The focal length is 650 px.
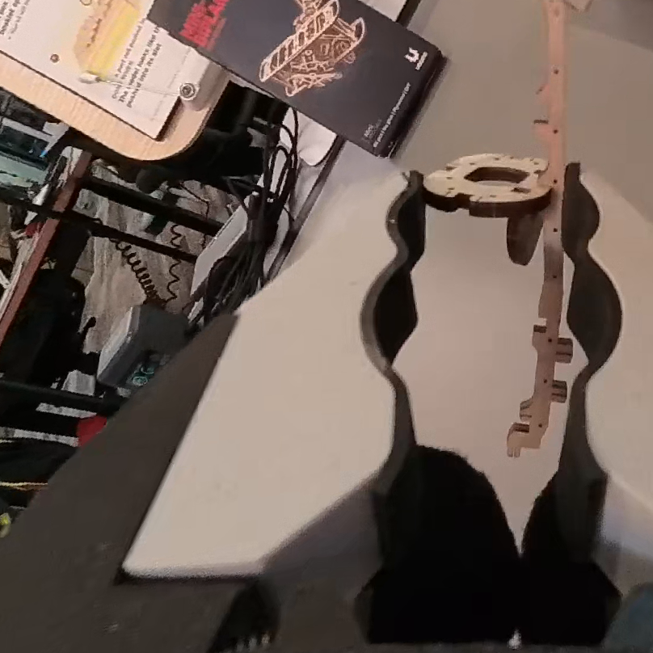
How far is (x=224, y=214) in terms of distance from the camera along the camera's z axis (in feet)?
10.12

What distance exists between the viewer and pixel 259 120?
6.697ft

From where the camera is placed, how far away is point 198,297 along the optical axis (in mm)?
760

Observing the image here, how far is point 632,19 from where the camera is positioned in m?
0.30

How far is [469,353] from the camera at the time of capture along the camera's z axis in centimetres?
35.1

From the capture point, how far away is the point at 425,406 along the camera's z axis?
373mm

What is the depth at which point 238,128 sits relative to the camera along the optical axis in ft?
5.83

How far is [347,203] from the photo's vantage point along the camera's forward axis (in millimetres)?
546

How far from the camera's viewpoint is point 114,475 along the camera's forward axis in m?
0.08

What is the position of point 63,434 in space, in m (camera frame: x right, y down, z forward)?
(-1.006, 0.404, 3.140)
